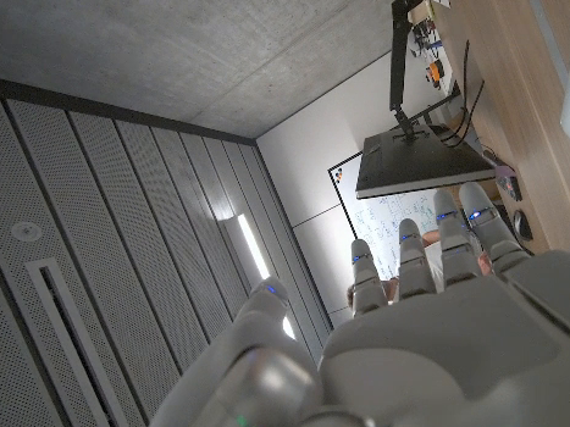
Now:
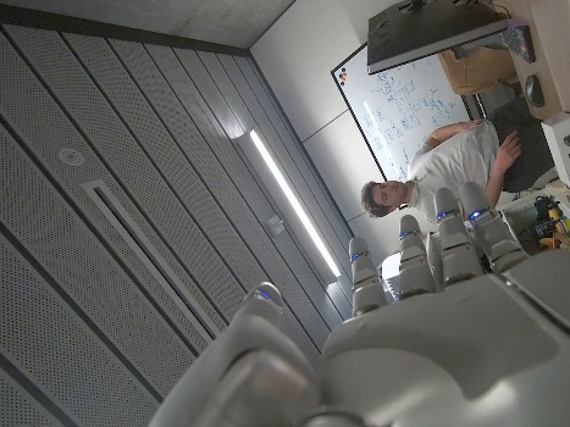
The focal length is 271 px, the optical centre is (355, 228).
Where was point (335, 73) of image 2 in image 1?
[331, 172]
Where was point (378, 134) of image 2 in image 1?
[368, 232]
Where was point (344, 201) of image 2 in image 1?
[327, 290]
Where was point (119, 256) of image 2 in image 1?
[39, 354]
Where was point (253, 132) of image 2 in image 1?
[242, 215]
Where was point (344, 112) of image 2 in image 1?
[337, 206]
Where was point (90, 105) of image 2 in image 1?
[72, 179]
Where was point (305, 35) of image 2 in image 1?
[309, 136]
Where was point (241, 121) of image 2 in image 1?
[233, 204]
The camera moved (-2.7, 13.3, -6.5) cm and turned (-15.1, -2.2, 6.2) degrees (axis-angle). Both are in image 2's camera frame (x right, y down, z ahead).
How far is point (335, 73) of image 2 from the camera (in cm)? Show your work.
Match in image 1: (331, 172)
Lens distortion: small, but non-square pixels can throw off triangulation
Depth ≈ 203.9 cm
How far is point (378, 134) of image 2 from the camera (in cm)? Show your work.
Match in image 1: (368, 232)
Lens distortion: small, but non-square pixels can throw off triangulation
Depth ≈ 213.5 cm
